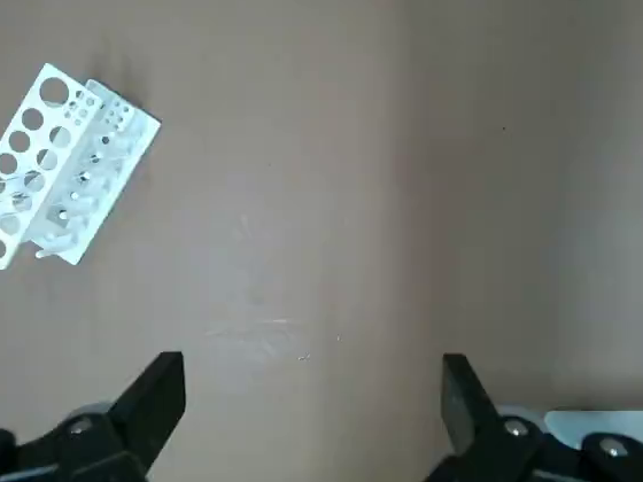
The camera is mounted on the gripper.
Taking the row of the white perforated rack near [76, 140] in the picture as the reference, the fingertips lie below it.
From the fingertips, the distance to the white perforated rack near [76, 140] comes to 43.0 cm.
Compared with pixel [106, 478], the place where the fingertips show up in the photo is higher.
